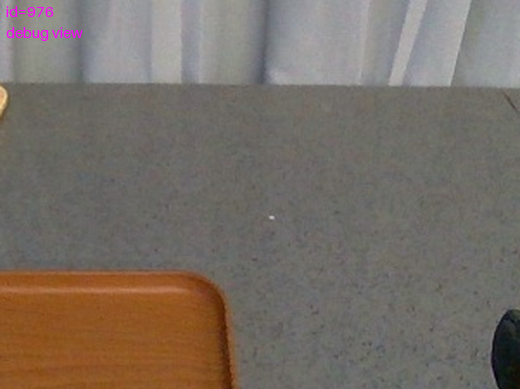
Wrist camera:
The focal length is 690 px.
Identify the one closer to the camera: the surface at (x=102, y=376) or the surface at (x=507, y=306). the surface at (x=102, y=376)
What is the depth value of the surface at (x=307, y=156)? 59.6 centimeters
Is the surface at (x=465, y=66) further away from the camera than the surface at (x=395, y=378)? yep
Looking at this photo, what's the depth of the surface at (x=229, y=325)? 41.2 centimeters
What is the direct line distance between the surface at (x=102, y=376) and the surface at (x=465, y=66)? 48.5 centimeters
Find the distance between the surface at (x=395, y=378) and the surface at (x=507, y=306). 10.5 centimeters
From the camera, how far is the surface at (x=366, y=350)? 42.4 centimeters
